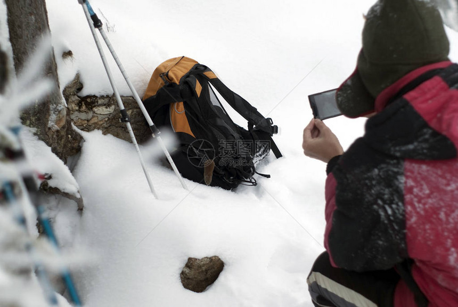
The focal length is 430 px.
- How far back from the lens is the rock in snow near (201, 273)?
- Around 1.142 m.
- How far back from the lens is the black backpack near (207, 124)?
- Around 1.400 m.
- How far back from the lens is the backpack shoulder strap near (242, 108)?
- Around 1.487 m.
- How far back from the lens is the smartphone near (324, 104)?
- Around 1.047 m.
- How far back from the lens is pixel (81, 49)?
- Around 1.310 m.
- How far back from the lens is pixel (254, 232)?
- Around 1.234 m.
